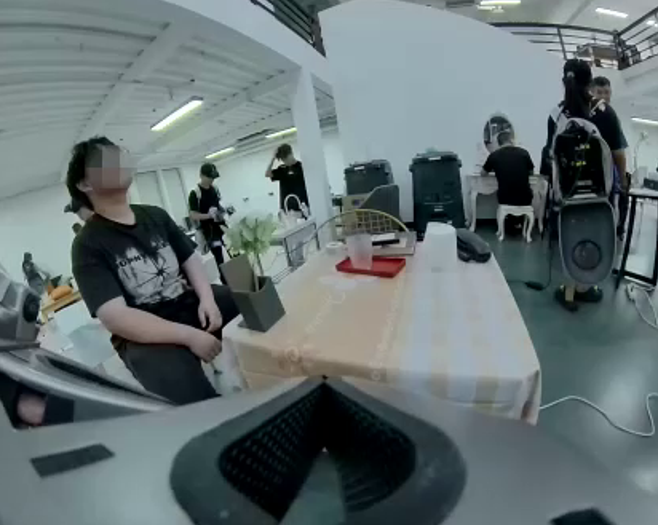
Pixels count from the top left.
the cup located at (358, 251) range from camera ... 0.68 m.
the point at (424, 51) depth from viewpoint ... 2.47 m.
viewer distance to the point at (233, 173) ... 4.94 m.
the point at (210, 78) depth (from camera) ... 2.44 m.
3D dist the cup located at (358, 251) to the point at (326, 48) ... 3.82 m.
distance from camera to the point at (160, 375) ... 0.54 m.
